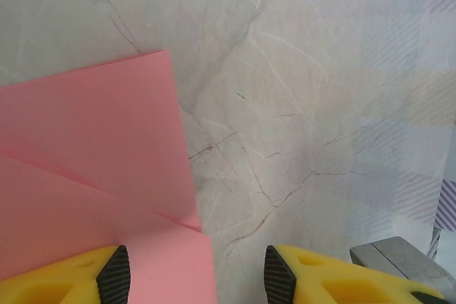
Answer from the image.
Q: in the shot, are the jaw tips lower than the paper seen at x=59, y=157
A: yes
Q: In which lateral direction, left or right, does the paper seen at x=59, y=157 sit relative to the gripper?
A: left
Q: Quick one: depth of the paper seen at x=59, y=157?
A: 7.7 cm
